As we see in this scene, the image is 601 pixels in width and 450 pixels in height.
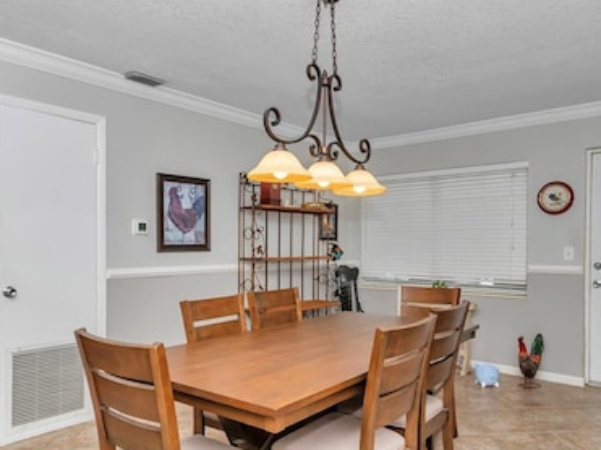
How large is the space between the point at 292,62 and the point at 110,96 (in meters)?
1.33

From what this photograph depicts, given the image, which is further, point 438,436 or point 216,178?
point 216,178

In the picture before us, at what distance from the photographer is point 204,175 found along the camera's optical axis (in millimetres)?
4072

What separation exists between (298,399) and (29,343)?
2.29 meters

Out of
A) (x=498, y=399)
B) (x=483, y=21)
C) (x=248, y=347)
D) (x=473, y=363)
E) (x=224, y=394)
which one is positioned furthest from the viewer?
(x=473, y=363)

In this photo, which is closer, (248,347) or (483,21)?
(248,347)

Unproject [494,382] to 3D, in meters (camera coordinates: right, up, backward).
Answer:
(1.65, -1.34, -3.95)

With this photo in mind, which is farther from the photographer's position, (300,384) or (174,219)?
(174,219)

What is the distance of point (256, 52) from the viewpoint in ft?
9.81

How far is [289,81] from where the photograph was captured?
3.52m

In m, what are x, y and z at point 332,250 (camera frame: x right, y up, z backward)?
(0.36, -0.28, -5.20)

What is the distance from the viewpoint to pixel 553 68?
3184 millimetres

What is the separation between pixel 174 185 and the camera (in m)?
3.81

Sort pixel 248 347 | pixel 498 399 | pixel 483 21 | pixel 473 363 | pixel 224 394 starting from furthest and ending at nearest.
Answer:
pixel 473 363, pixel 498 399, pixel 483 21, pixel 248 347, pixel 224 394

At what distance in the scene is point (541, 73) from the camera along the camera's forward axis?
3277mm

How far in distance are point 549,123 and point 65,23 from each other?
3.78 meters

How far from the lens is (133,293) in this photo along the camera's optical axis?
140 inches

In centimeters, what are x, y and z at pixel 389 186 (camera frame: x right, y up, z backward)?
(99, 41, -529)

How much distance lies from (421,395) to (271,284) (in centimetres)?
288

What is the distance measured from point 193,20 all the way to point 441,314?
1942 mm

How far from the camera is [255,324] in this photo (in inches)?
106

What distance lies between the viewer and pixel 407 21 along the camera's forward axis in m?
2.54

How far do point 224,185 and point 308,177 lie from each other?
2.04 meters
